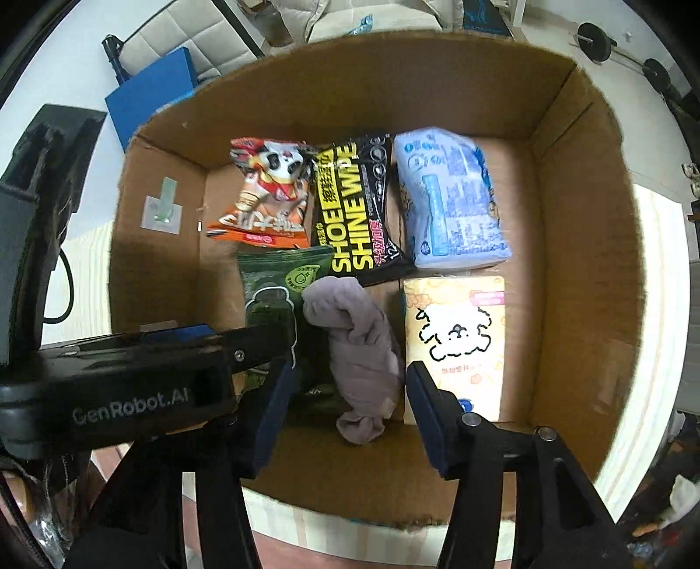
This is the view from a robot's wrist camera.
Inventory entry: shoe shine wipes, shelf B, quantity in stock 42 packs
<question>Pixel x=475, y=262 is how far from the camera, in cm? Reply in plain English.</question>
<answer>About 15.5 cm.</answer>
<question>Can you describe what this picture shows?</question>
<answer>Your black gripper is held over an open cardboard box containing several colourful packets and a rolled piece of soft fabric, with a room in the background.</answer>
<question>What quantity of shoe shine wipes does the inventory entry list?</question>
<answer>The entry lists 42 packs of shoe shine wipes.</answer>
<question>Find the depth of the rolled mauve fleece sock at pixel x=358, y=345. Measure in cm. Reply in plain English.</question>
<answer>I'd say 17.4 cm.</answer>
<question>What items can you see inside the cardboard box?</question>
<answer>Shoe shine wipes, a red-orange snack packet, a blue-and-white pack, a green packet, a yellow pack with a cartoon dog, a rolled greyish-mauve cloth item</answer>
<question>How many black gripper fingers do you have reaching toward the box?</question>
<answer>You have two black gripper fingers reaching toward the box.</answer>
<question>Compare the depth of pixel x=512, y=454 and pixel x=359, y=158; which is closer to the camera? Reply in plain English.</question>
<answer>The nearer one is pixel x=512, y=454.</answer>
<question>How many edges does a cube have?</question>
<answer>Twelve edges</answer>
